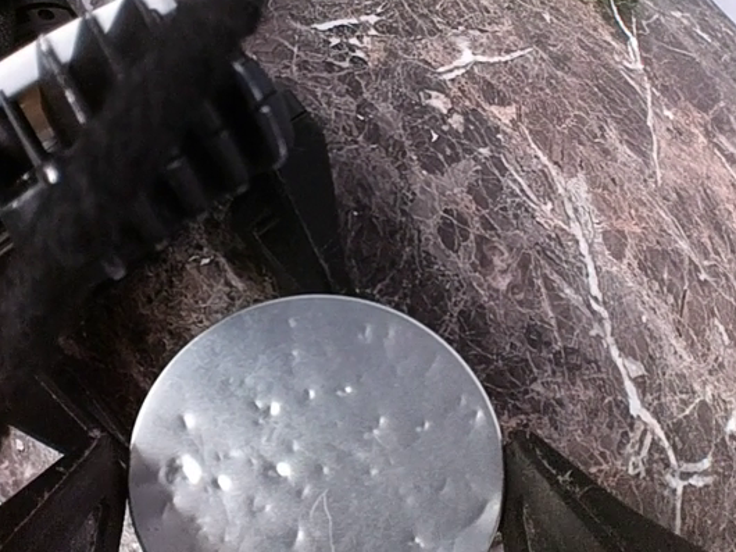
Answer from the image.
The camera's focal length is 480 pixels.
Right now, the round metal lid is 1.0 centimetres from the gripper tips.
